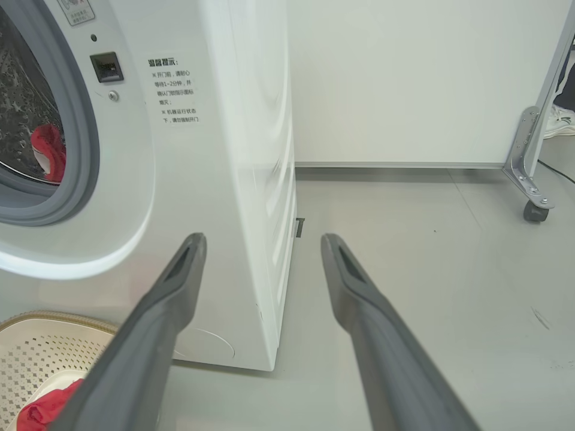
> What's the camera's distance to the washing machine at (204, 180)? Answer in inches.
roughly 9.5 in
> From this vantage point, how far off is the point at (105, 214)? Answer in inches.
roughly 11.5 in
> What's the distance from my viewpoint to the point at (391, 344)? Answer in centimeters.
roughly 6.7 cm
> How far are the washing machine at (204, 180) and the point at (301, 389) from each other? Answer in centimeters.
roughly 35.3 cm
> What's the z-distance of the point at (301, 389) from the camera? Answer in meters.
roughly 0.423 m
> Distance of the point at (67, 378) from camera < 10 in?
no
